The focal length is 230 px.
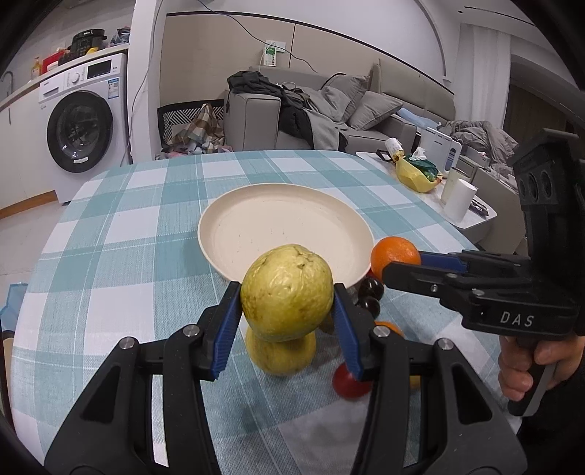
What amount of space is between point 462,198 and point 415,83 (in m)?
2.249

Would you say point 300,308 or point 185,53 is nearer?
point 300,308

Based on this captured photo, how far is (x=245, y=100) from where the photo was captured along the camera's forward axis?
1070 millimetres

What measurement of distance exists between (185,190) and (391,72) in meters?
2.419

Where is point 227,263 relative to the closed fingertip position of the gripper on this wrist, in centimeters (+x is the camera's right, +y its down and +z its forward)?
(-6.7, 0.4, 11.9)

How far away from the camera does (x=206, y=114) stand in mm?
1551

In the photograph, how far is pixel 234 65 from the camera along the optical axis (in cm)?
144.2

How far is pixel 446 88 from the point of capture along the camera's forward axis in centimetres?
220.1

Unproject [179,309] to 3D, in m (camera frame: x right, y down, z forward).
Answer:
(-0.108, 0.081, 0.200)

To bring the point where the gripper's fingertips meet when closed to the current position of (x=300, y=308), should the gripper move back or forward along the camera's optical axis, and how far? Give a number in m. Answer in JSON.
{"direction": "back", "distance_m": 0.046}

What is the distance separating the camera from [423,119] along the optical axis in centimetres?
185.9

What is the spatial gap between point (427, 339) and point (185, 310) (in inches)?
10.33

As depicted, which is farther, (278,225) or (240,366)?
(278,225)

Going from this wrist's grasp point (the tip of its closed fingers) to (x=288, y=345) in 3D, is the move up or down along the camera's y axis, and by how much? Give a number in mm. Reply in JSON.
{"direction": "down", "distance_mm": 42}

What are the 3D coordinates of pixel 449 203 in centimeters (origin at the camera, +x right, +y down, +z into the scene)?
(58.6, -9.4, 64.5)

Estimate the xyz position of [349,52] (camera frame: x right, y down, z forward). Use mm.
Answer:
(608, -1699, 1600)

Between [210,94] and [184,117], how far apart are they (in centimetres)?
27.9

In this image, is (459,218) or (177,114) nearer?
(459,218)

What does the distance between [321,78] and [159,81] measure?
133.9 cm

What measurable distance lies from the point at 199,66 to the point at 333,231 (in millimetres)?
1825

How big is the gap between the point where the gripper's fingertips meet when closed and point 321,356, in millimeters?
100

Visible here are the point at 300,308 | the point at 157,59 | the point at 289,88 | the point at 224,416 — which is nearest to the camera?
the point at 300,308

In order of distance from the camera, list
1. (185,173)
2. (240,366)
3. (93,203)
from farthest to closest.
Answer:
(185,173) > (93,203) > (240,366)

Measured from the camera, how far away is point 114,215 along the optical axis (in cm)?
29.7

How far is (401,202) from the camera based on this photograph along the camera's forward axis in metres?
0.443

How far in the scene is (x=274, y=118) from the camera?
117.3 centimetres

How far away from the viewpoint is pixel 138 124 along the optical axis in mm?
1091
